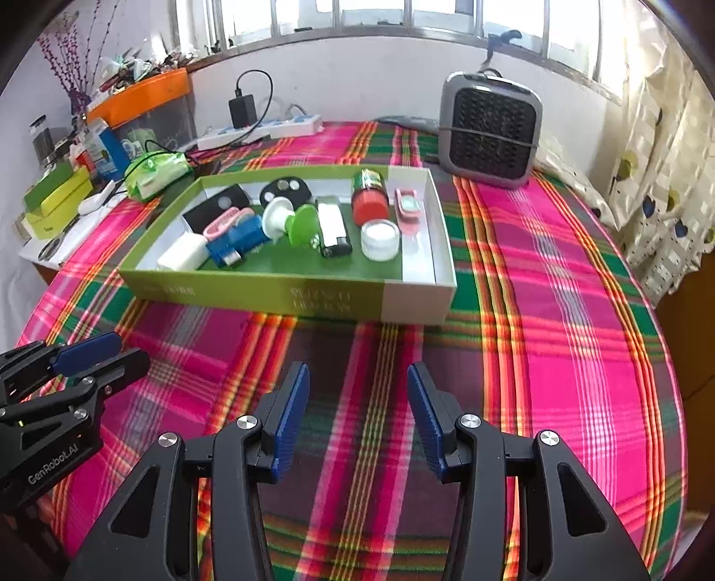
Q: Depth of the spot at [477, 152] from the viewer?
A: Approximately 247 millimeters.
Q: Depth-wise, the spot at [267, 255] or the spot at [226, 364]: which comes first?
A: The spot at [226, 364].
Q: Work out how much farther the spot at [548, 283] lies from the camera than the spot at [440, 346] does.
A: Approximately 28 millimeters.
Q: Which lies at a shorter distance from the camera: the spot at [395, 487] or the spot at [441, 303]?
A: The spot at [395, 487].
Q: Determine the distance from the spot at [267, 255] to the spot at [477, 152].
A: Approximately 242 millimeters.
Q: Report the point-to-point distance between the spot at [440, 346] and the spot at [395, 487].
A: Approximately 80 millimeters.
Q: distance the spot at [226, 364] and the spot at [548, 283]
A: Approximately 233 millimeters.
